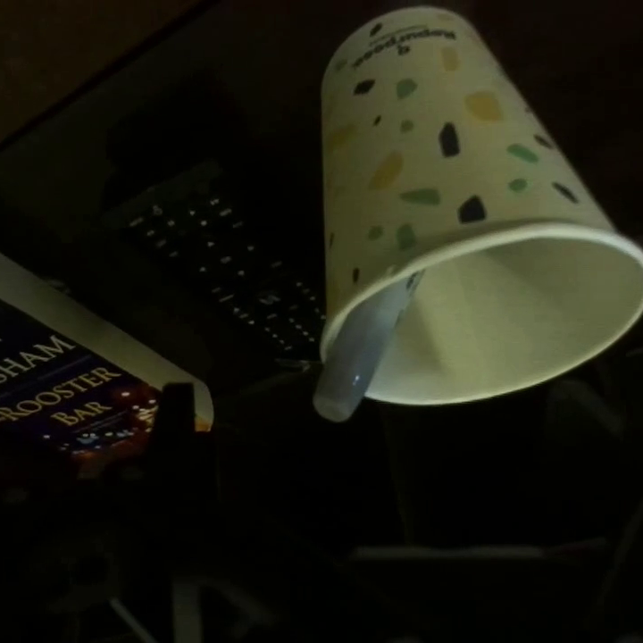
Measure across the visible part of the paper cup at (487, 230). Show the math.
Physical size ≈ 10.9 cm
Opposite edges: (483, 399), (492, 54)
Size in pixels = √((492 − 483)² + (399 − 54)²) = 345 px
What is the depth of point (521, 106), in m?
0.188
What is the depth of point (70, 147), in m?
0.260
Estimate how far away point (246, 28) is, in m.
0.222
